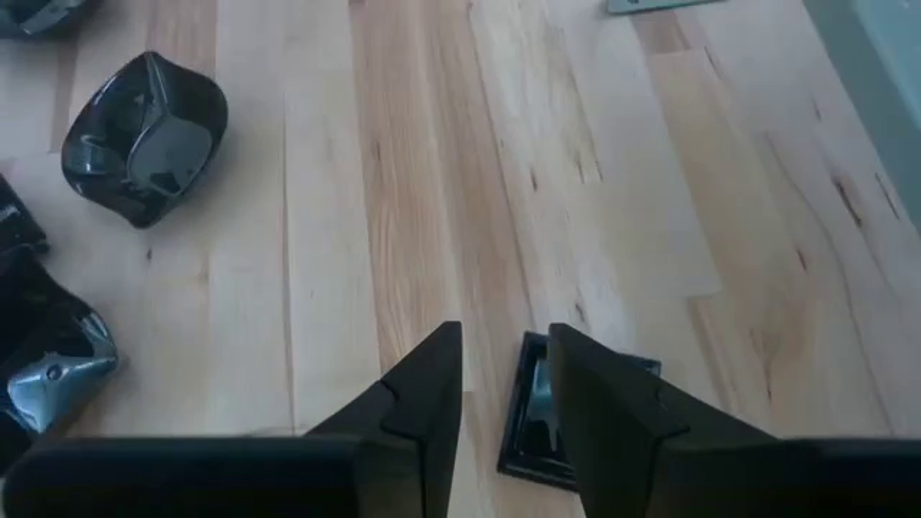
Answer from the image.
<question>Give the depth of the black mini plate located at column 148, row 128 relative to the camera. Use inches.</question>
<answer>~10.6 inches.</answer>
<question>What's the minimum gripper opening that fits around the black mini plate located at column 148, row 128? Use inches.</question>
<answer>~2.7 inches.</answer>
